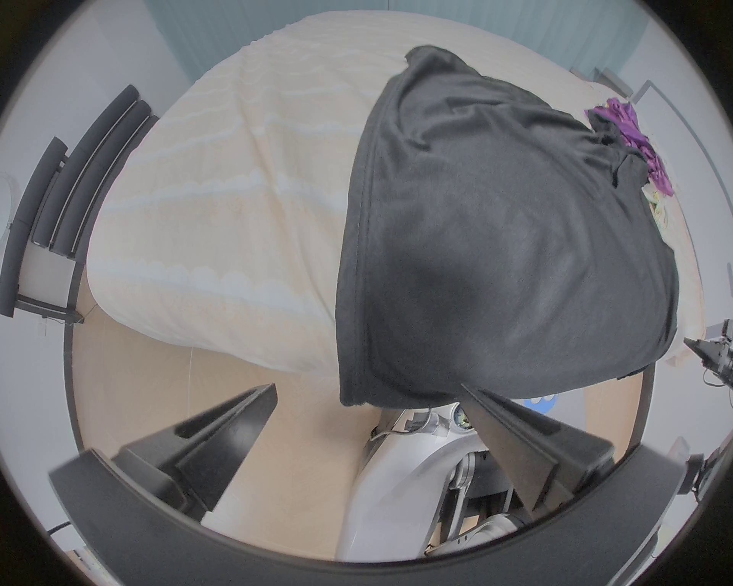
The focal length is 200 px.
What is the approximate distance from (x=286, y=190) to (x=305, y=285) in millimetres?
66

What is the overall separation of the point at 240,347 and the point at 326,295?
6.7cm

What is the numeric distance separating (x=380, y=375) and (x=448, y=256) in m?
0.08

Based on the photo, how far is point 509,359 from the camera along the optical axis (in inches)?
4.04

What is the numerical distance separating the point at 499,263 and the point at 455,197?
5.1 cm

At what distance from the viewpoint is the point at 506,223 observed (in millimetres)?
111

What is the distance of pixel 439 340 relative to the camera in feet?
0.34

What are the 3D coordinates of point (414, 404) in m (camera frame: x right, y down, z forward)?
(0.030, 0.069, 0.111)

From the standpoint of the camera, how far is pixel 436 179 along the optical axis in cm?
11.7

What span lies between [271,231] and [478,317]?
0.13 meters

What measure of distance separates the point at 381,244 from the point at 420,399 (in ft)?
0.31

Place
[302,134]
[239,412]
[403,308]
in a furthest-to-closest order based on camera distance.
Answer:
1. [302,134]
2. [403,308]
3. [239,412]

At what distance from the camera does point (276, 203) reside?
116mm

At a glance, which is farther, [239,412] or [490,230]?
[490,230]

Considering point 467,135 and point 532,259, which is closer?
point 532,259

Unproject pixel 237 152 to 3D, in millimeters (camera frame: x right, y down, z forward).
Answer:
(-107, -117, 126)

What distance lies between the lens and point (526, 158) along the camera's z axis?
0.12 metres

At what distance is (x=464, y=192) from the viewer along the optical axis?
0.12 metres

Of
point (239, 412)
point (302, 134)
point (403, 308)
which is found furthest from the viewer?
point (302, 134)

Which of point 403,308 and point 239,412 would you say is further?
point 403,308

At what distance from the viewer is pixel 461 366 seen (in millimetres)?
104

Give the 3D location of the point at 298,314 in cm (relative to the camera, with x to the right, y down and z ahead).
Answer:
(-3.8, 1.3, 10.9)

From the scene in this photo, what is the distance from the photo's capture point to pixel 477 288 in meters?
0.10
